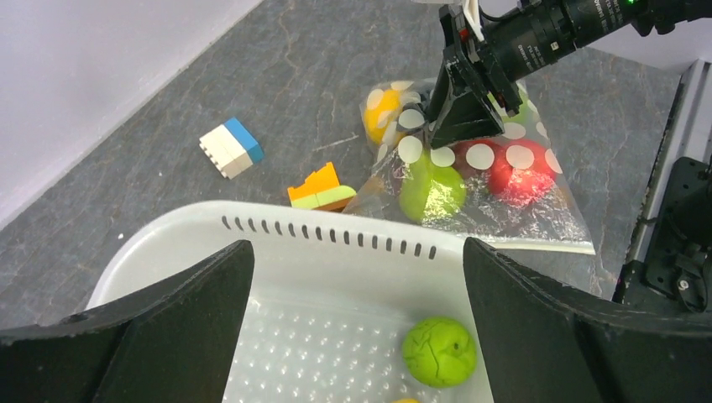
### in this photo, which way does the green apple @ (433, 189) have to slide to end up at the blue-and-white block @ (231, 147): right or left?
Left.

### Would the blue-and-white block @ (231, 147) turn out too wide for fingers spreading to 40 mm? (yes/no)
Yes.

